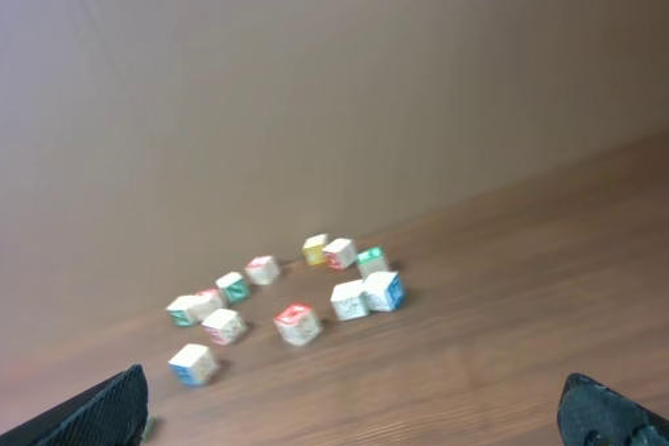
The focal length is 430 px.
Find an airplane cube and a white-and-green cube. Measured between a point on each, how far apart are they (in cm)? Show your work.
Airplane cube: pixel (194, 364), depth ≈ 44.3 cm
White-and-green cube: pixel (371, 257), depth ≈ 50.2 cm
Gap in the image plane ≈ 21.5 cm
Depth gap = 50.2 − 44.3 = 5.9 cm
Total distance = √(gap in the image plane² + depth gap²) = √(21.5² + 5.9²) = 22.3 cm
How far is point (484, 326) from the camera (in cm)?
37.8
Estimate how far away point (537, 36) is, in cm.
54.6
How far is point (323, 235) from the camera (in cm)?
61.5
